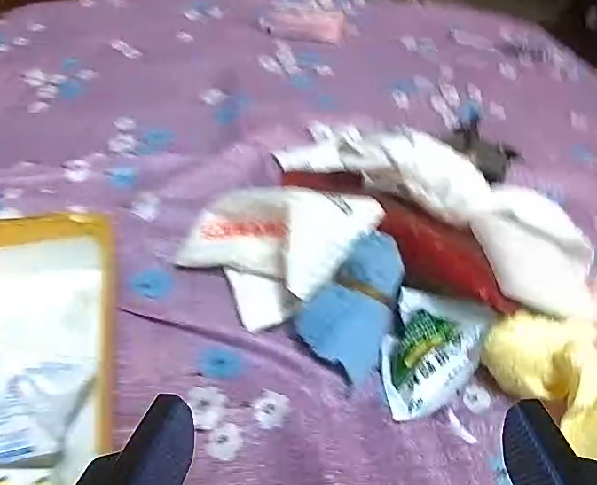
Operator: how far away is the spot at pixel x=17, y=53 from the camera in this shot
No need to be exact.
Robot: 23 in
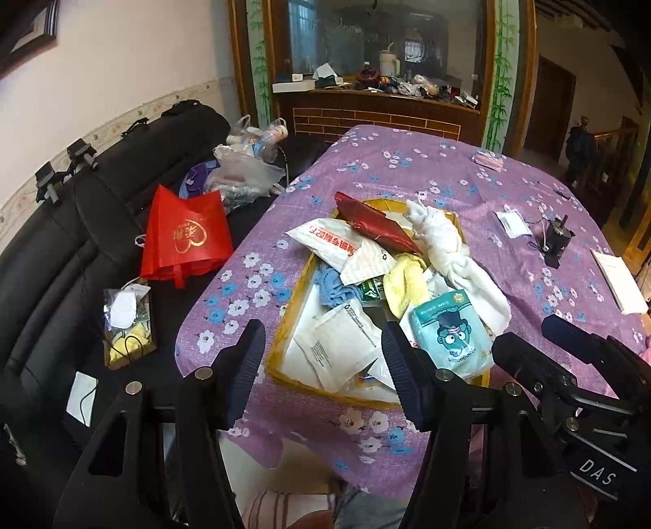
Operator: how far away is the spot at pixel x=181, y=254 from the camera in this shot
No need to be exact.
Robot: 26 in
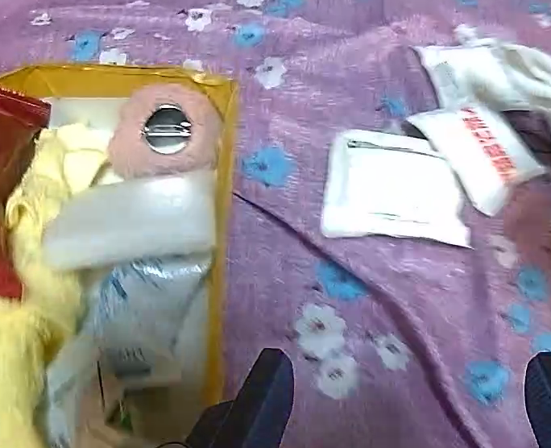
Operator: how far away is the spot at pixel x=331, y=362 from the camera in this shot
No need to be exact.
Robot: 8 in
